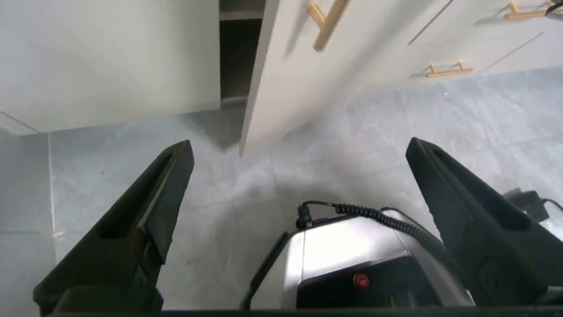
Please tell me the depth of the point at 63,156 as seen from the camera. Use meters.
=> It's 0.721 m away.
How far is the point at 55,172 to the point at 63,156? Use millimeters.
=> I'd say 43 mm.
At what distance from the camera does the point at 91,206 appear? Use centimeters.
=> Estimated at 71.0 cm.
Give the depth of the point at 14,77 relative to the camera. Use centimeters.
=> Looks like 42.8 cm.
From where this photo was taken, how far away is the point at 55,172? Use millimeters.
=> I'd estimate 709 mm.
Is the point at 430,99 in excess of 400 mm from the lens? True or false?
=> True
